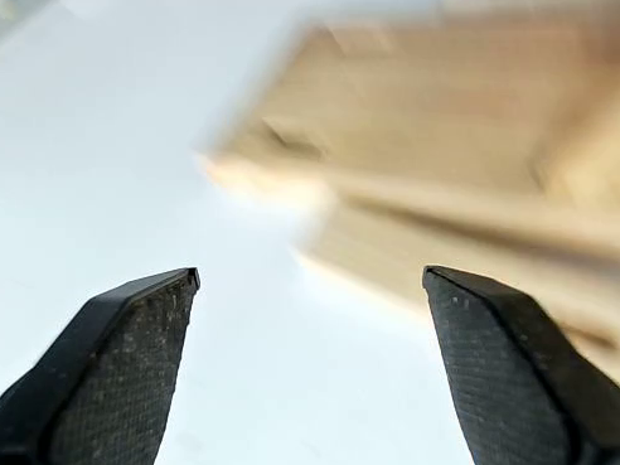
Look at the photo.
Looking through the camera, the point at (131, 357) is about 6 cm away.
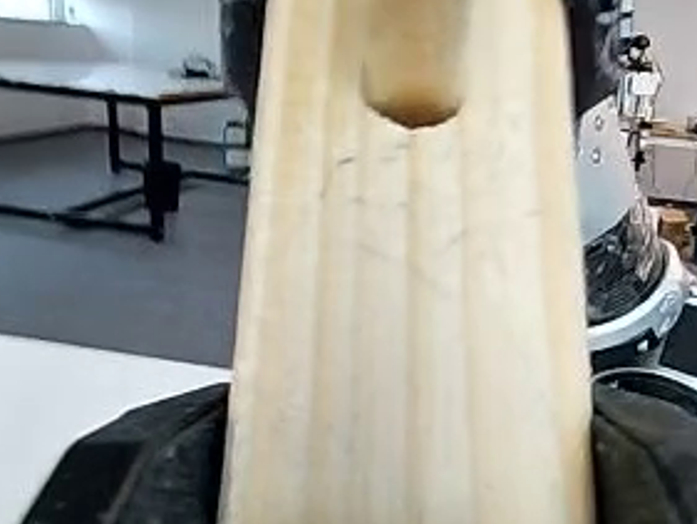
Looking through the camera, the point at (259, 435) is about 8 cm away.
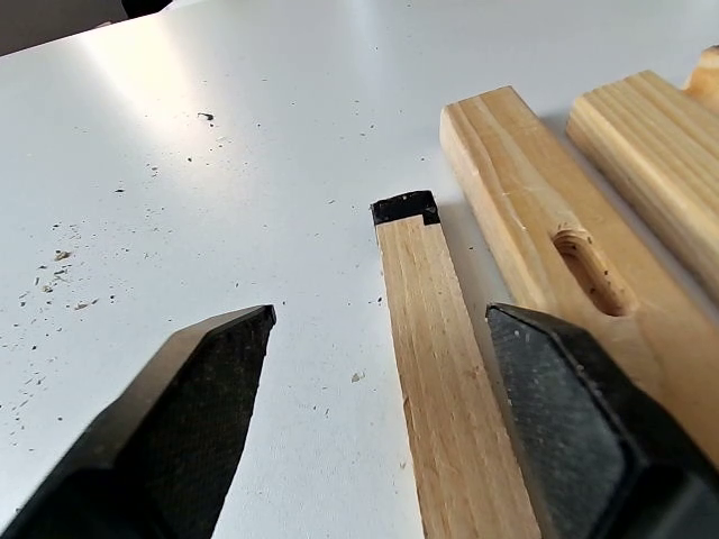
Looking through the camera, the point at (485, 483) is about 9 cm away.
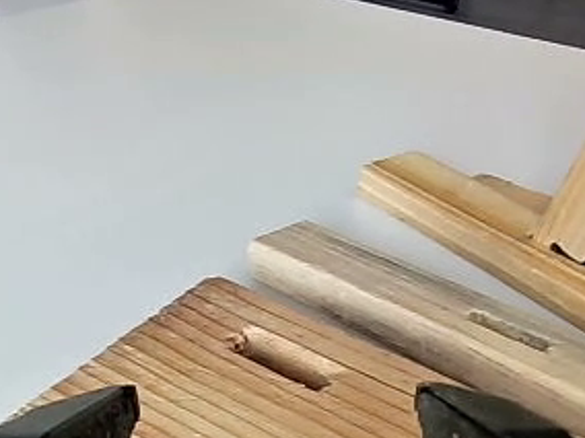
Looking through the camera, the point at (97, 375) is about 19 cm away.
